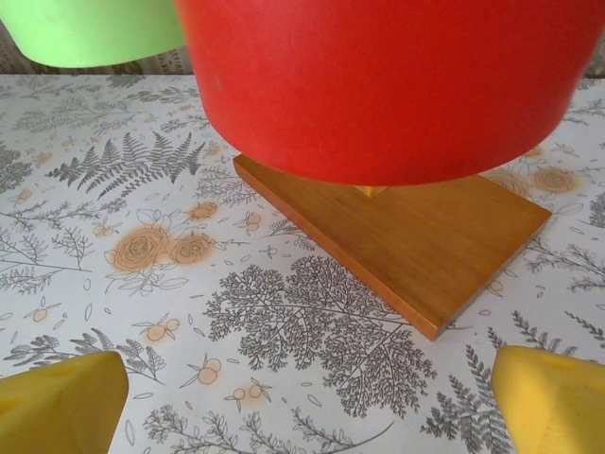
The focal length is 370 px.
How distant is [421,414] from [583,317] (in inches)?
4.50

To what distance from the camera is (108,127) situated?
1.331 ft

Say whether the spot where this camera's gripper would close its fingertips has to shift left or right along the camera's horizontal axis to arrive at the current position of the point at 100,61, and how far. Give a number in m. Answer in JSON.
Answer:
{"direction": "left", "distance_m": 0.062}

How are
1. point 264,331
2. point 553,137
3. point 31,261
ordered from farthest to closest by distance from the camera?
point 553,137, point 31,261, point 264,331

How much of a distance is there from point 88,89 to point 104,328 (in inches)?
14.52

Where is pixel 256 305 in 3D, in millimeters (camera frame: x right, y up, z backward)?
(-32, -51, -241)

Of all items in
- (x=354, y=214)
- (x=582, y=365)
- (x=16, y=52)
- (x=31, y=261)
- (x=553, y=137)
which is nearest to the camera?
(x=582, y=365)

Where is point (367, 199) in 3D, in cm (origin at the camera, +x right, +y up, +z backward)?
(4.5, 2.0, -26.8)

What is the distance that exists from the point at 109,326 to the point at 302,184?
6.56 inches

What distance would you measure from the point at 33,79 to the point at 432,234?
1.890 ft

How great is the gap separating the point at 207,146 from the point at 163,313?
0.596ft

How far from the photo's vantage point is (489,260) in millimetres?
224

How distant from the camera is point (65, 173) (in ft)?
1.173

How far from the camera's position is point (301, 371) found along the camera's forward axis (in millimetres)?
210

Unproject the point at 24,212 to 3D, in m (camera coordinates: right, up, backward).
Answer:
(-0.252, 0.013, -0.326)

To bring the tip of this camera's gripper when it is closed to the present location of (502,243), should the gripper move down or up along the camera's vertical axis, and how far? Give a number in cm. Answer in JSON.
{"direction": "up", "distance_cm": 2.5}

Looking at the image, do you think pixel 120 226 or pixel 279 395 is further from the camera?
pixel 120 226

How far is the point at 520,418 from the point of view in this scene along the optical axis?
83 millimetres

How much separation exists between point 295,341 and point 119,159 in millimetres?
265

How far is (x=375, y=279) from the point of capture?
22.6 cm

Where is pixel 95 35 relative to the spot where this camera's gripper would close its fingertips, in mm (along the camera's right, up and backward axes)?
(-60, 89, -10)

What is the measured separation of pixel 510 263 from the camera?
23.8 cm

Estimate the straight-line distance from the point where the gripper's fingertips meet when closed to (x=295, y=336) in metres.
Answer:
0.135

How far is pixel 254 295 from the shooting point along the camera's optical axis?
24.6 cm

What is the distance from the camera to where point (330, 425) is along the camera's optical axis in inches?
7.48

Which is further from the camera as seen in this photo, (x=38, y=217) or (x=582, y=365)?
(x=38, y=217)

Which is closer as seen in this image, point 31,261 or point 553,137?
point 31,261
